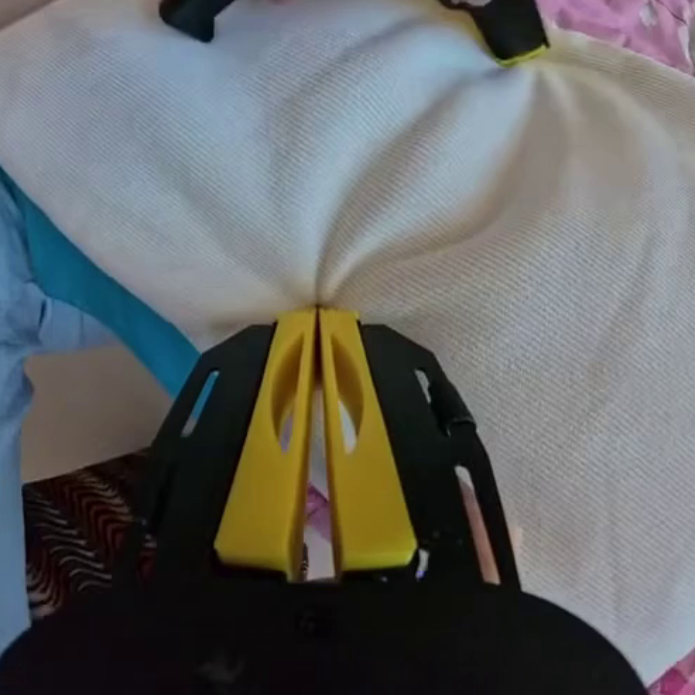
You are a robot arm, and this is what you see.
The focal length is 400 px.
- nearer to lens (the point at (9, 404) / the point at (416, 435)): The point at (416, 435).
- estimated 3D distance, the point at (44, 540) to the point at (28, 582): 4.7 centimeters.
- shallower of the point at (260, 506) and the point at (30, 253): The point at (260, 506).
